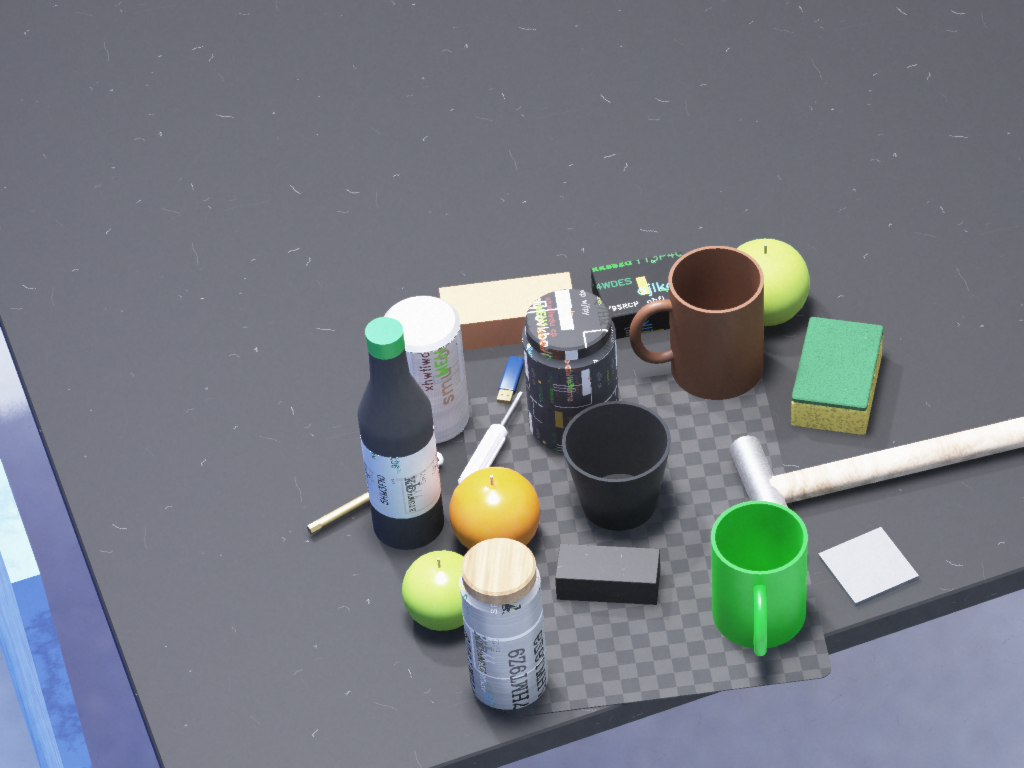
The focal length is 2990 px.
> Compute the depth of the sponge near x=837, y=375 in camera coordinates. Use metres. Just the number.
2.54
> depth of the tile near x=868, y=566
Use metres. Just the number.
2.44
> I need to know: is the jar near x=503, y=623 nearer the camera than the point at x=474, y=25 is? Return a boolean.
True
> How much distance separates the camera from the mug near x=711, y=323 in metres? Just the number.
2.51
